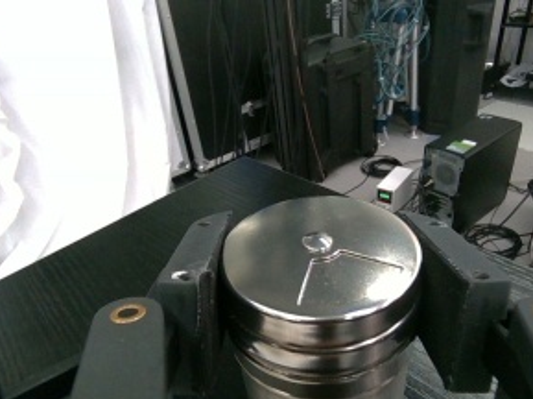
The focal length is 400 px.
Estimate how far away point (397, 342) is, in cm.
7.3
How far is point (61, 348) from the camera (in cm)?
17.2
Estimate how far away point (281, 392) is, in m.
0.073
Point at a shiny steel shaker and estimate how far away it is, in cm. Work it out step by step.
Location: (323, 255)
Opposite edges: (227, 320), (414, 320)
Size in pixels = 414 − 227 = 187 px
True size ≈ 3.5 cm
Distance = focal length × true size ÷ size in pixels = 400 × 3.5 ÷ 187 = 7.5 cm
